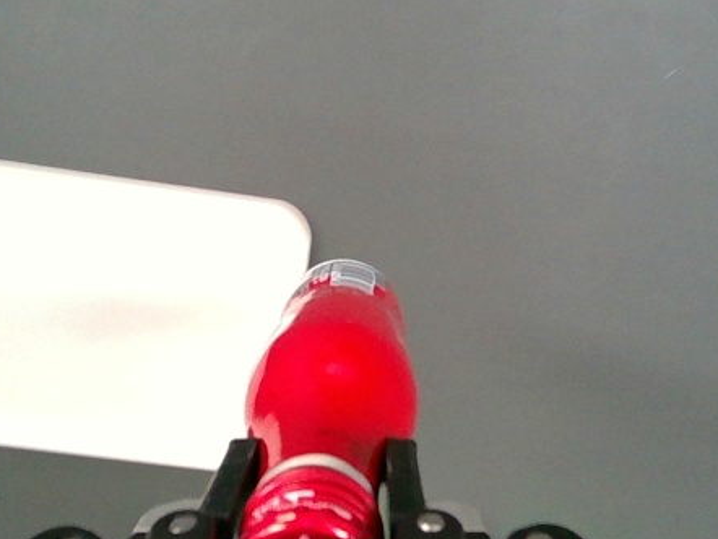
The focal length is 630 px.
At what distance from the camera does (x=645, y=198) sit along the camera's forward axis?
1.793 feet

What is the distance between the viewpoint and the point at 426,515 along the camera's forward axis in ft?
0.367

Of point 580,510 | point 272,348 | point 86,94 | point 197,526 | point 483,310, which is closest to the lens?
point 197,526

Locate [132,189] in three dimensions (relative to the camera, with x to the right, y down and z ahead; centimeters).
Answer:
(-19.7, -7.0, 54.2)

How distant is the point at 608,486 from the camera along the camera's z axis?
2.049 feet

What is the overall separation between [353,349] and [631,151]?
0.447 metres

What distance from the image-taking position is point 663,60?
0.514 m

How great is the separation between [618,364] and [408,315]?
204 millimetres

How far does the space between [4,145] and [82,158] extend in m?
0.067

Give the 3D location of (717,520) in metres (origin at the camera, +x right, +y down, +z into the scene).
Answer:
(0.363, 0.255, 0.637)

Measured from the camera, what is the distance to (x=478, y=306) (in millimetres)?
573

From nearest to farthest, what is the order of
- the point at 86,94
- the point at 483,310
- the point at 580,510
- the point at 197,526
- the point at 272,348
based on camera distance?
the point at 197,526, the point at 272,348, the point at 86,94, the point at 483,310, the point at 580,510

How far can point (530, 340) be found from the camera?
0.582m

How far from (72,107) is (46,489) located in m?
0.377

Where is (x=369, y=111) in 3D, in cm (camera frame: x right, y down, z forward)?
(0.9, -13.3, 52.5)

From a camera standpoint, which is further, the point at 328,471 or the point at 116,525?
the point at 116,525

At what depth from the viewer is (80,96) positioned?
1.703ft

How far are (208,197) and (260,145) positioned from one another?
0.213 ft

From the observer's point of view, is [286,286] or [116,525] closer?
[286,286]

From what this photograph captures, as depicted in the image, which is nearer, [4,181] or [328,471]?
[328,471]

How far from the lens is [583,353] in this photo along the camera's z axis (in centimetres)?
58.6

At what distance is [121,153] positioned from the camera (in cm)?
53.3

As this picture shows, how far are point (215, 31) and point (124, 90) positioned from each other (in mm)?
91
